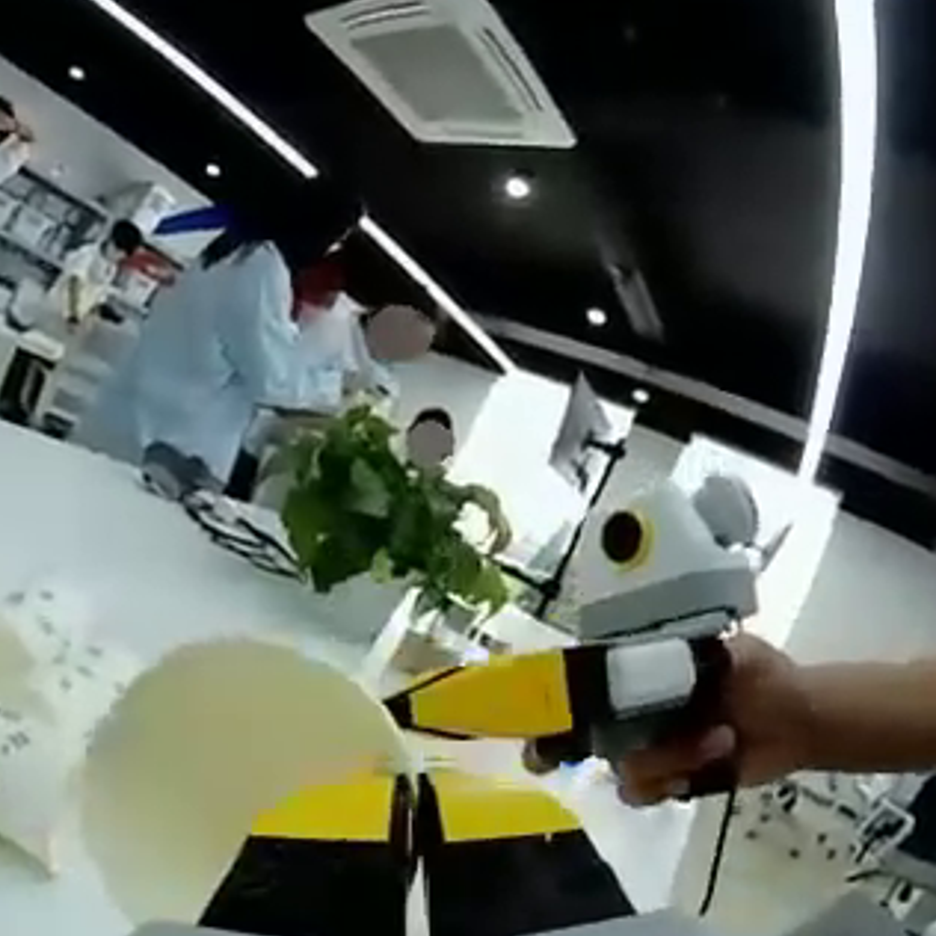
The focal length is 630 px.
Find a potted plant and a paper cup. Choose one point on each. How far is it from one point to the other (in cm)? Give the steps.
Potted plant: at (365, 513), depth ≈ 80.6 cm
Paper cup: at (232, 727), depth ≈ 11.8 cm
Offset across the image ≈ 2.0 cm
Depth offset = 80.6 - 11.8 = 68.8 cm
Distance = √(offset across the image² + depth offset²) = √(2.0² + 68.8²) = 68.8 cm
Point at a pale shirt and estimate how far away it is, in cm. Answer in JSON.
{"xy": [220, 351], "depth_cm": 130.1}
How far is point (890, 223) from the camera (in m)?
2.130
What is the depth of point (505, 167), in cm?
358.1
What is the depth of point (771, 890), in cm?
213.0
